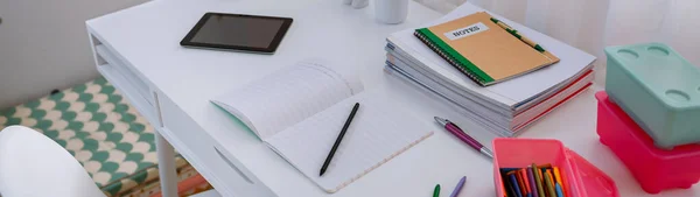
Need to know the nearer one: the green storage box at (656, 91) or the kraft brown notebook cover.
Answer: green storage box
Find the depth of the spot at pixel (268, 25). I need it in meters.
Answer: 1.67
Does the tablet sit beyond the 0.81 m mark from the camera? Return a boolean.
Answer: True
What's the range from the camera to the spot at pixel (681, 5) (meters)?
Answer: 1.46
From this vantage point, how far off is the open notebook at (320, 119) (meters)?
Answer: 1.42
